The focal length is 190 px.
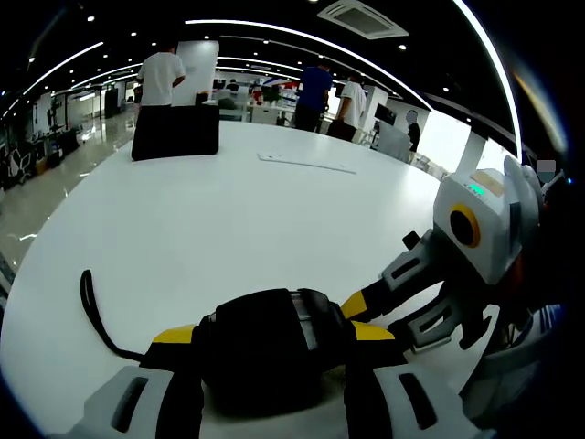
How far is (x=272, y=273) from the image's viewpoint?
19.7cm

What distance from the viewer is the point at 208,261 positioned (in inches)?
7.56

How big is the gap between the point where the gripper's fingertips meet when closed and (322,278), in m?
0.096

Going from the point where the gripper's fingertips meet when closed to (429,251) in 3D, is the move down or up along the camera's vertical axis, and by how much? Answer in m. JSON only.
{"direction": "up", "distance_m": 0.041}

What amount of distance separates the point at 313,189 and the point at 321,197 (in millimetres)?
26

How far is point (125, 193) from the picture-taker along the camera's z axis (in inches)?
9.79

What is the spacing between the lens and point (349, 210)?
322mm

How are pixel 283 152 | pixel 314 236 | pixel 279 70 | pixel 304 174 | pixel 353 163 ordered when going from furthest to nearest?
pixel 279 70 > pixel 353 163 > pixel 283 152 > pixel 304 174 > pixel 314 236

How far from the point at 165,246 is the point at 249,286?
10.8 centimetres

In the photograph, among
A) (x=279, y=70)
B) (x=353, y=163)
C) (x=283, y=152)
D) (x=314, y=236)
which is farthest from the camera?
(x=279, y=70)

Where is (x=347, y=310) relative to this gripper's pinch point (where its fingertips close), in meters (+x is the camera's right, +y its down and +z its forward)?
(0.053, 0.011, 0.037)

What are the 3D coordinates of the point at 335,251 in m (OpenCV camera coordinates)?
(0.067, 0.027, 0.237)

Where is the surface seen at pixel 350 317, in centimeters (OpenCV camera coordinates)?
(5.8, 7.4, 14.7)

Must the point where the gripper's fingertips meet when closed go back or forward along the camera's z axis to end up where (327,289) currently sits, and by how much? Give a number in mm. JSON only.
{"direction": "forward", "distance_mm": 77}

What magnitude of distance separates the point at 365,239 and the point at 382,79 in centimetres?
704.1

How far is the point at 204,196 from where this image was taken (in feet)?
0.911

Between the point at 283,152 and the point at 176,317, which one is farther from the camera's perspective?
the point at 283,152

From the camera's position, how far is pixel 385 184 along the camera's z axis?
48.8 cm

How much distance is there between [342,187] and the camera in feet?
1.277

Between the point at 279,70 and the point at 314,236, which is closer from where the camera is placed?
the point at 314,236

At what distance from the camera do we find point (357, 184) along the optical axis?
0.430 m

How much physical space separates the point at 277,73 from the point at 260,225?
6723mm

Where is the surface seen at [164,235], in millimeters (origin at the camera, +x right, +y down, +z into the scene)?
(-143, 6, 203)

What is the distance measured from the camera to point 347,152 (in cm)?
66.7

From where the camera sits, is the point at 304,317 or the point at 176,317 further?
the point at 176,317

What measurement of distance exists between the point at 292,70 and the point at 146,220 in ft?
22.510

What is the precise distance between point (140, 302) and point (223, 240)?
11.8cm
